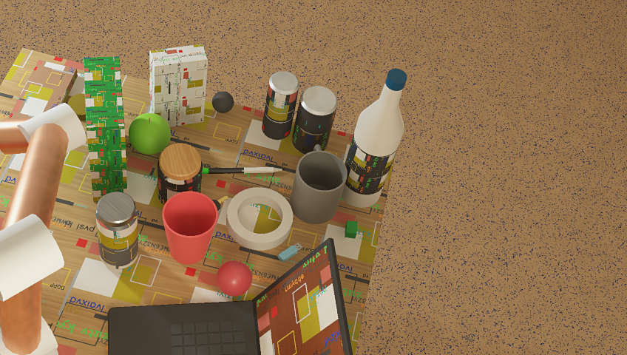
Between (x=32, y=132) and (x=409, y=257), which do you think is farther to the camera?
(x=409, y=257)

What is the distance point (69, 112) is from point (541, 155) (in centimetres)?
198.5

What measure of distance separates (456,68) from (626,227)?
78.4 centimetres

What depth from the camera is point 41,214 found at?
0.983 m

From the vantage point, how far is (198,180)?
1.431m

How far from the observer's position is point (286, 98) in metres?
1.498

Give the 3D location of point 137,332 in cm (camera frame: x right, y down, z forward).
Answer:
(-26.6, 23.4, 132.7)

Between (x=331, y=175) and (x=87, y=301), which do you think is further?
(x=331, y=175)

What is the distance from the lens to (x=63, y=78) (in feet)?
5.176

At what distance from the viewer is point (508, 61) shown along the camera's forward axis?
3121 mm

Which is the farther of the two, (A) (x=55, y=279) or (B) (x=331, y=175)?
(B) (x=331, y=175)

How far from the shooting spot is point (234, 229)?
144.3 centimetres

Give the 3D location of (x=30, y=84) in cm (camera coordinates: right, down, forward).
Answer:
(-50.2, -16.5, 155.9)

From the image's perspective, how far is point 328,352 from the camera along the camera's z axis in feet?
3.915

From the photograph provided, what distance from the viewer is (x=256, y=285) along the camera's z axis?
141.7 centimetres

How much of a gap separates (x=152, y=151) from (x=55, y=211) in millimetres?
190

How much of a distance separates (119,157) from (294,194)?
0.969ft
